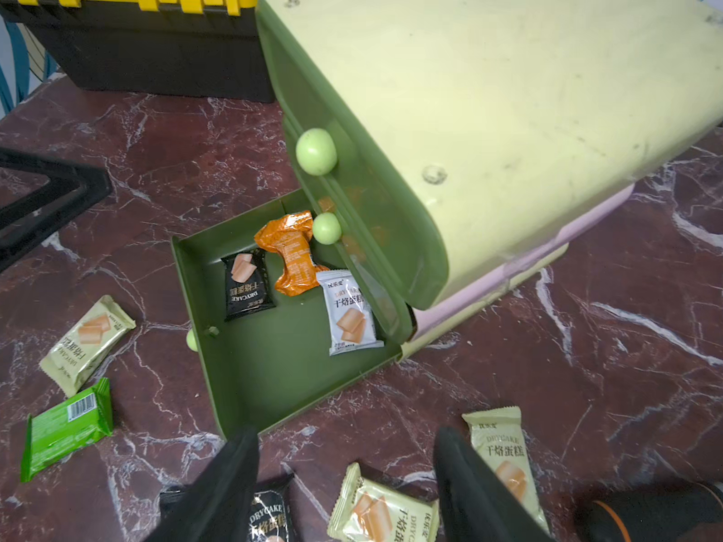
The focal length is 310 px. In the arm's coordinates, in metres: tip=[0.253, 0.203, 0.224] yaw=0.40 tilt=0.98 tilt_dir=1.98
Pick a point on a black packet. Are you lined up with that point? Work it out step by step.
Black packet: pixel (247, 295)
Where the gripper would land if it went straight down: (347, 449)
Gap right in the picture ~ -0.106 m
Gap up in the picture ~ 0.133 m
Picture right, in the arm's axes = (cos(yaw), sin(yaw)) = (cos(0.40), sin(0.40)) = (0.921, 0.389)
Picture up, in the arm's axes = (-sin(yaw), cos(yaw)) = (-0.389, 0.921)
Move = gap right * picture right + gap up * picture up = -0.106 * (0.921, 0.389) + 0.133 * (-0.389, 0.921) = (-0.149, 0.081) m
Target = tip + move = (0.253, 0.203) + (-0.149, 0.081) = (0.104, 0.284) m
Distance to move = sqrt((-0.149)**2 + 0.081**2) = 0.170 m
Lined up (within 0.02 m)? 0.170 >= 0.02, so no
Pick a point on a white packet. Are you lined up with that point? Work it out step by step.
White packet: pixel (353, 329)
Where the gripper would land if it went straight down: (347, 449)
Gap right in the picture ~ 0.005 m
Gap up in the picture ~ 0.098 m
Picture right, in the arm's axes = (cos(yaw), sin(yaw)) = (cos(0.40), sin(0.40)) = (0.921, 0.389)
Picture up, in the arm's axes = (-sin(yaw), cos(yaw)) = (-0.389, 0.921)
Move = gap right * picture right + gap up * picture up = 0.005 * (0.921, 0.389) + 0.098 * (-0.389, 0.921) = (-0.034, 0.092) m
Target = tip + move = (0.253, 0.203) + (-0.034, 0.092) = (0.219, 0.295) m
Distance to move = sqrt((-0.034)**2 + 0.092**2) = 0.098 m
Lined up (within 0.02 m)? 0.098 >= 0.02, so no
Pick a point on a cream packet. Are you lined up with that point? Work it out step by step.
Cream packet: pixel (80, 350)
Where the gripper would land if it went straight down: (347, 449)
Gap right in the picture ~ -0.268 m
Gap up in the picture ~ 0.080 m
Picture right, in the arm's axes = (cos(yaw), sin(yaw)) = (cos(0.40), sin(0.40)) = (0.921, 0.389)
Picture up, in the arm's axes = (-sin(yaw), cos(yaw)) = (-0.389, 0.921)
Move = gap right * picture right + gap up * picture up = -0.268 * (0.921, 0.389) + 0.080 * (-0.389, 0.921) = (-0.278, -0.031) m
Target = tip + move = (0.253, 0.203) + (-0.278, -0.031) = (-0.025, 0.172) m
Distance to move = sqrt((-0.278)**2 + (-0.031)**2) = 0.280 m
Lined up (within 0.02 m)? 0.280 >= 0.02, so no
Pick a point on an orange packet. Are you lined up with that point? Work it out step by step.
Orange packet: pixel (283, 236)
Where the gripper would land if it went straight down: (347, 449)
Gap right in the picture ~ -0.072 m
Gap up in the picture ~ 0.194 m
Picture right, in the arm's axes = (cos(yaw), sin(yaw)) = (cos(0.40), sin(0.40)) = (0.921, 0.389)
Picture up, in the arm's axes = (-sin(yaw), cos(yaw)) = (-0.389, 0.921)
Move = gap right * picture right + gap up * picture up = -0.072 * (0.921, 0.389) + 0.194 * (-0.389, 0.921) = (-0.142, 0.151) m
Target = tip + move = (0.253, 0.203) + (-0.142, 0.151) = (0.111, 0.354) m
Distance to move = sqrt((-0.142)**2 + 0.151**2) = 0.207 m
Lined up (within 0.02 m)? 0.207 >= 0.02, so no
